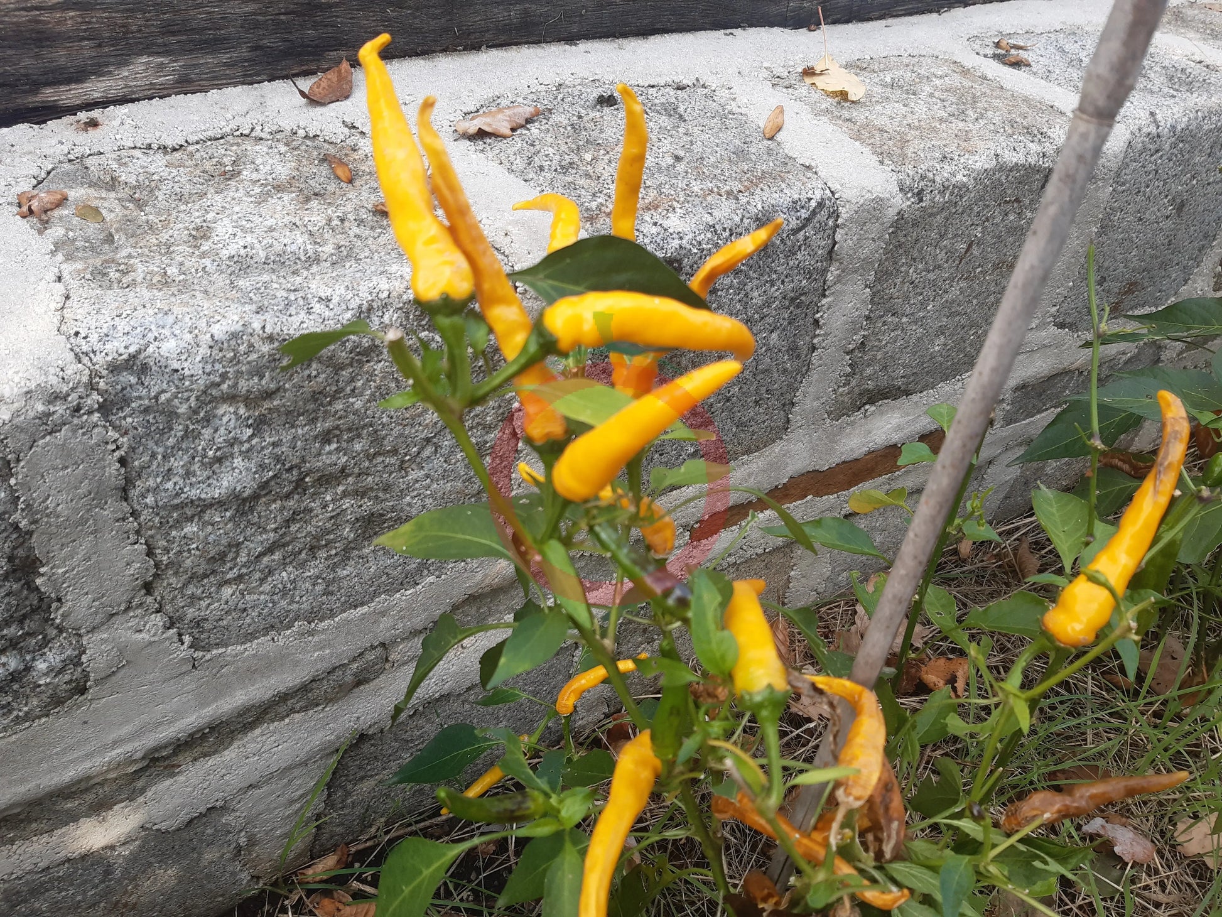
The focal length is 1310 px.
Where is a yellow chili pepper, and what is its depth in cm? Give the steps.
Pixel: (490, 281)
Endpoints: (422, 103), (554, 438)
Size in pixels = √((554 − 422)² + (438 − 103)²) = 360 px
True size ≈ 9.3 cm
Depth = focal length × true size ÷ size in pixels = 1310 × 9.3 ÷ 360 = 33.8 cm
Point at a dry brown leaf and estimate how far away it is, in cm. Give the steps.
Pixel: (497, 121)
Endpoints: (454, 129), (542, 110)
Size in pixels = √((542 − 454)² + (129 − 110)²) = 90 px
True size ≈ 3.8 cm
Depth = focal length × true size ÷ size in pixels = 1310 × 3.8 ÷ 90 = 55.3 cm
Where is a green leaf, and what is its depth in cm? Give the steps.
Pixel: (605, 271)
Endpoints: (510, 275), (708, 304)
Size in pixels = √((708 − 510)² + (304 − 275)²) = 200 px
True size ≈ 5.0 cm
Depth = focal length × true size ÷ size in pixels = 1310 × 5.0 ÷ 200 = 32.8 cm
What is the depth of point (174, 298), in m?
0.44
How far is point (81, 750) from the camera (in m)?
0.51
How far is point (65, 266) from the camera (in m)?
0.45
